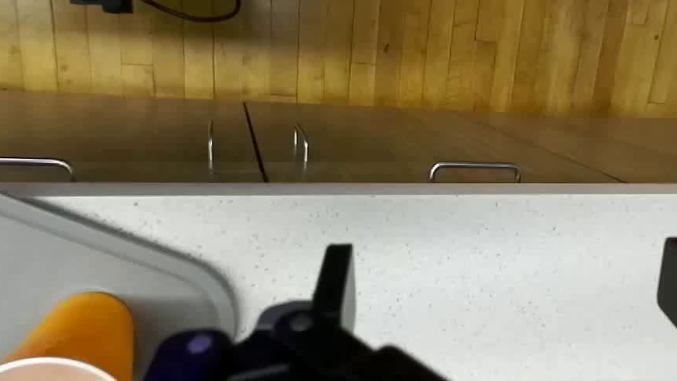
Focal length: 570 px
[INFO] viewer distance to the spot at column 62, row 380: 41.0 cm
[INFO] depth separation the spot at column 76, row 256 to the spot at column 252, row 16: 88.0 cm
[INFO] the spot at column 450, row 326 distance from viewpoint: 50.1 cm
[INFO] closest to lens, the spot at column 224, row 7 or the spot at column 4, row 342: the spot at column 4, row 342
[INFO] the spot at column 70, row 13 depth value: 123.9 cm
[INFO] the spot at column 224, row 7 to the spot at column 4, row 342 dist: 100.1 cm
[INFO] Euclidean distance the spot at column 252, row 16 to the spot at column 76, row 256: 98.1 cm
